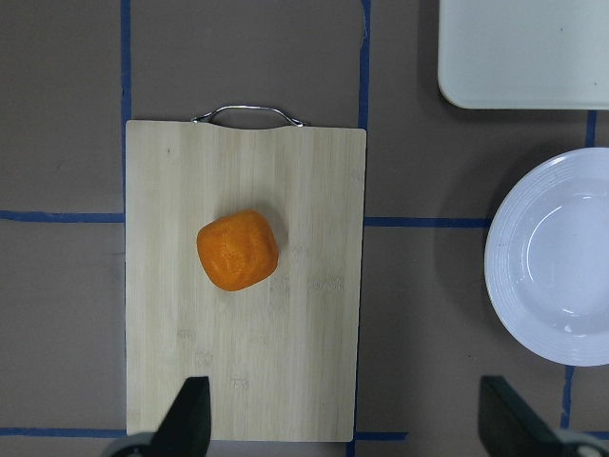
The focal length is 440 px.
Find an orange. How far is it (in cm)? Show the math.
Pixel: (237, 250)
Endpoints: (202, 264), (274, 237)
Size in the image = √((274 - 202)² + (264 - 237)²) = 77 px
True size ≈ 7.0 cm
Depth = focal length × true size / size in the image = 440 × 7.0 / 77 = 40.0 cm
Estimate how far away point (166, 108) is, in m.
0.455
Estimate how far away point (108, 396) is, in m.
0.481
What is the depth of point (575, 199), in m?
0.457
